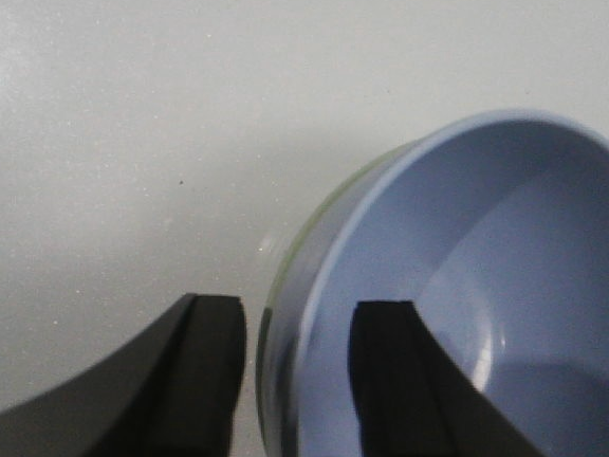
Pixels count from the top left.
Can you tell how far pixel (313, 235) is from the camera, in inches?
~6.2 in
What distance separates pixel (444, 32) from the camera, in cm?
~20.8 cm
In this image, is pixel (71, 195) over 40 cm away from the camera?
no
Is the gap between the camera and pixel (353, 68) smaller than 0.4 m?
yes
